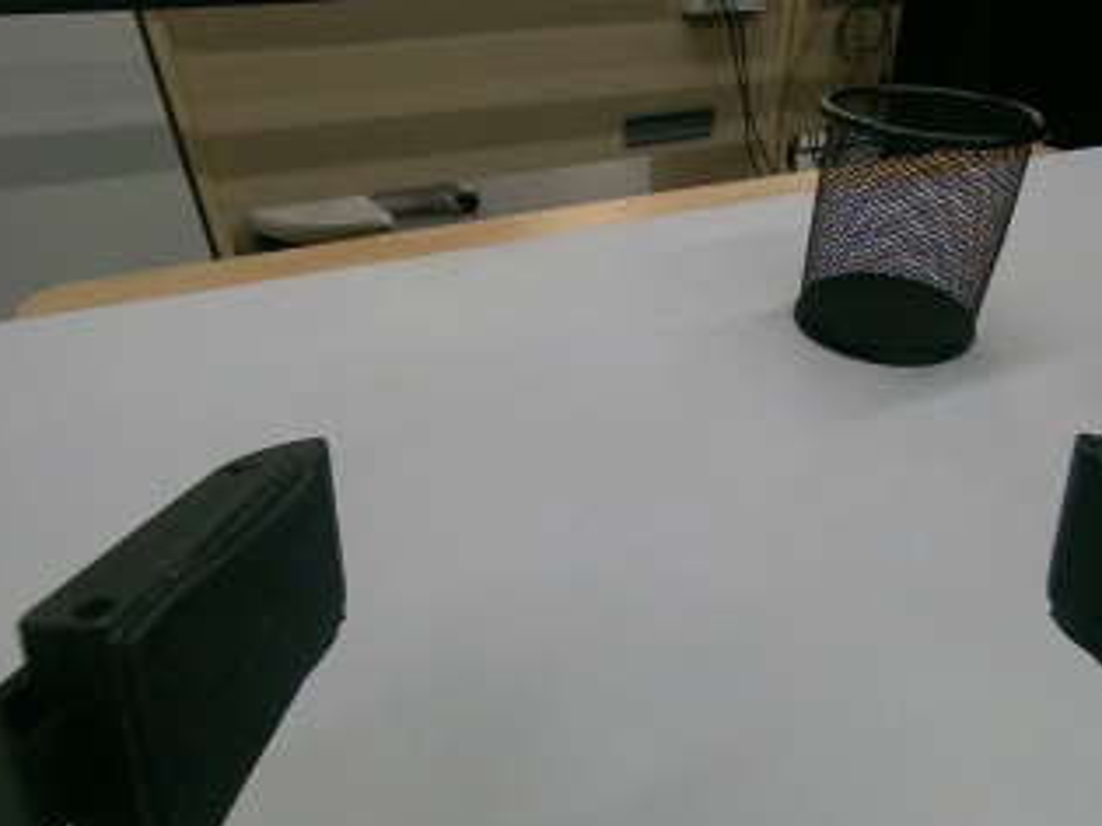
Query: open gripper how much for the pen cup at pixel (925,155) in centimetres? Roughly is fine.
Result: 8cm
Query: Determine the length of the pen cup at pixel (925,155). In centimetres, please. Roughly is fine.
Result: 13cm
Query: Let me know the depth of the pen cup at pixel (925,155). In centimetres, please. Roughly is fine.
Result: 28cm
